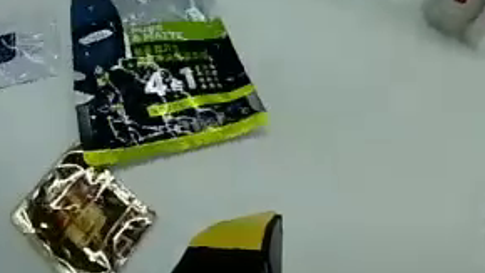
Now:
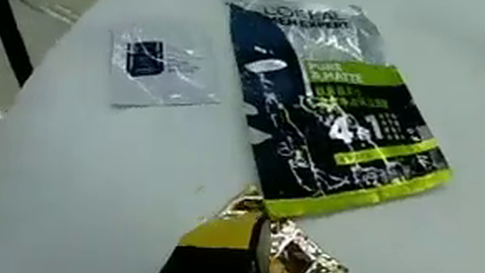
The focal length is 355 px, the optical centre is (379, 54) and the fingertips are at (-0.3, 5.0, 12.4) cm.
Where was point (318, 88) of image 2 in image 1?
[136, 49]
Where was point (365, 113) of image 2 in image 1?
[180, 66]
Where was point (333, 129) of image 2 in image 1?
[149, 85]
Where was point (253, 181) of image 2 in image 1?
[77, 137]
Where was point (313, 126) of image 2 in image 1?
[130, 84]
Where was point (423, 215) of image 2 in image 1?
[244, 159]
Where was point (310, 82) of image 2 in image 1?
[130, 45]
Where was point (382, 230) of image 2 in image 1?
[198, 175]
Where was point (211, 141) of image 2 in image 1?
[49, 108]
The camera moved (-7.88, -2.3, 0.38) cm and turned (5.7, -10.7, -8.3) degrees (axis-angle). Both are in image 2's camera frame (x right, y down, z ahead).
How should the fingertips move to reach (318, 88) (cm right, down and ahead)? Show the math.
Match in image 1: (136, 49)
Lens distortion: too large to triangulate
Estimated depth ≈ 21.1 cm
Right of the camera = (x - centre x) * depth / focal length = (318 - 379) * 21.1 / 355 = -3.6 cm
Down from the camera = (y - centre y) * depth / focal length = (88 - 54) * 21.1 / 355 = 2.0 cm
From the fingertips = (right, down, depth) - fingertips = (-3.6, 2.0, 21.1) - (-0.3, 5.0, 12.4) = (-3.3, -3.0, 8.7) cm
If I closed now, would that point be between the fingertips? no
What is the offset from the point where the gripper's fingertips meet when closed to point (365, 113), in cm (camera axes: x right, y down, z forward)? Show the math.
Match in image 1: (180, 66)
Lens distortion: too large to triangulate
Estimated depth ≈ 21.6 cm
Right of the camera = (x - centre x) * depth / focal length = (365 - 379) * 21.6 / 355 = -0.9 cm
Down from the camera = (y - centre y) * depth / focal length = (113 - 54) * 21.6 / 355 = 3.6 cm
From the fingertips = (right, down, depth) - fingertips = (-0.9, 3.6, 21.6) - (-0.3, 5.0, 12.4) = (-0.6, -1.4, 9.2) cm
If I closed now, would that point be between the fingertips? no
